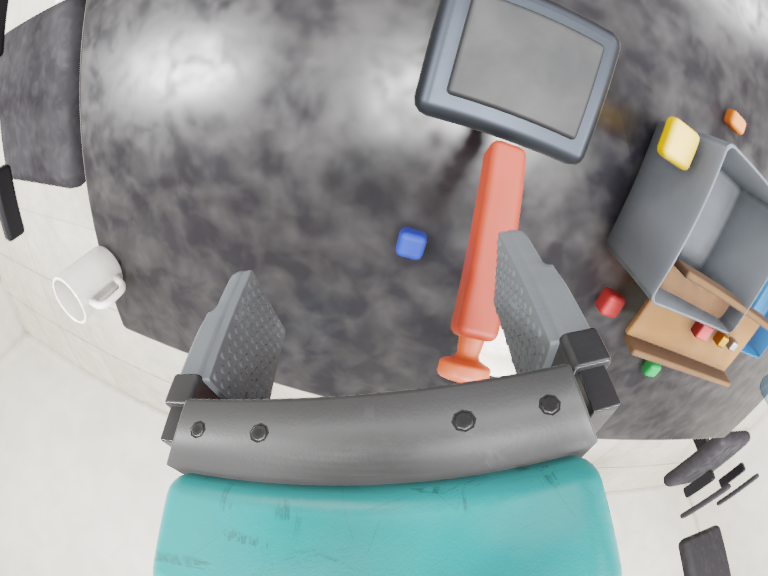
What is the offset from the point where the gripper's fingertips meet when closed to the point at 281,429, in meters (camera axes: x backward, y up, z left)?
(0.068, -0.031, 0.020)

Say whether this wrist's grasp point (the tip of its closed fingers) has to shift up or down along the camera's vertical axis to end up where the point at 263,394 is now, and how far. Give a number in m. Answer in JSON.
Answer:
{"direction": "down", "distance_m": 0.042}

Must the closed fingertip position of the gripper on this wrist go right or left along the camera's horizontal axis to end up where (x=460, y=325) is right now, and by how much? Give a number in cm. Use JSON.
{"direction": "right", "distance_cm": 4.5}

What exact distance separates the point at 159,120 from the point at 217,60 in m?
0.097

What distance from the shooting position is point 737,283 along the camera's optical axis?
213mm

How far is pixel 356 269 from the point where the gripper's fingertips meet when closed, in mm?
215

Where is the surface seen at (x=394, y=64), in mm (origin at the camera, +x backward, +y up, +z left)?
(-226, 183, -9)

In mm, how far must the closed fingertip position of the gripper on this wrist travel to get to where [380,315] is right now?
246

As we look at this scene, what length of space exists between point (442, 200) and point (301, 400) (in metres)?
0.256

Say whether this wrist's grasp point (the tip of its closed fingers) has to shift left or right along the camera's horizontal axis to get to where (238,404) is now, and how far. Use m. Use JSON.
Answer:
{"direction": "left", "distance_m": 0.032}

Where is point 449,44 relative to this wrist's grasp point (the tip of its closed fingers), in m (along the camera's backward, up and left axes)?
(-0.043, 0.162, -0.046)

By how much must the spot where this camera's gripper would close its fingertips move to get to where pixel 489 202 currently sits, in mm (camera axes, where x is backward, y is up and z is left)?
(-55, 51, -66)

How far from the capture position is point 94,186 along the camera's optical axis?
312 mm

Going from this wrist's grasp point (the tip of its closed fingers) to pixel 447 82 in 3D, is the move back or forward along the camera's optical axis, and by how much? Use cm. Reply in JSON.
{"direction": "forward", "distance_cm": 5.9}

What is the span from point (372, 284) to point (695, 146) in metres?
0.334

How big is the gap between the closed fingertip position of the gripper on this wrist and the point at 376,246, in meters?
0.199

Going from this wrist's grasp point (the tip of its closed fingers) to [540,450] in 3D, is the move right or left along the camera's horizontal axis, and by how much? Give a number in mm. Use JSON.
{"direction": "right", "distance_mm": 31}

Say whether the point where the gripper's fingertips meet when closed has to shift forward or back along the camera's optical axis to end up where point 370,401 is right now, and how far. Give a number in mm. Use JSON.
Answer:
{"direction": "back", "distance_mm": 66}

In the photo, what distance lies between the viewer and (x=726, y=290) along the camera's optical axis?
0.211 meters

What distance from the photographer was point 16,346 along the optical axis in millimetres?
2050
